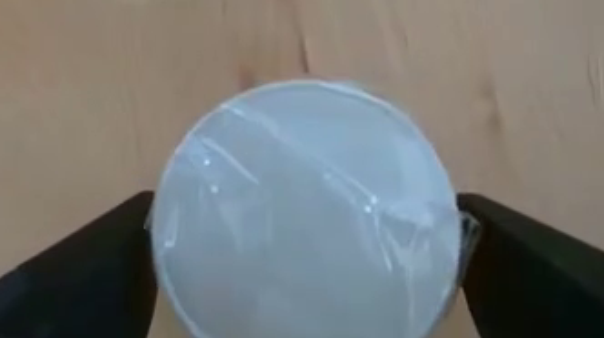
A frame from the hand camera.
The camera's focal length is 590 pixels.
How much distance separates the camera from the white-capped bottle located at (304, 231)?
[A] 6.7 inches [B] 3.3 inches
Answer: B
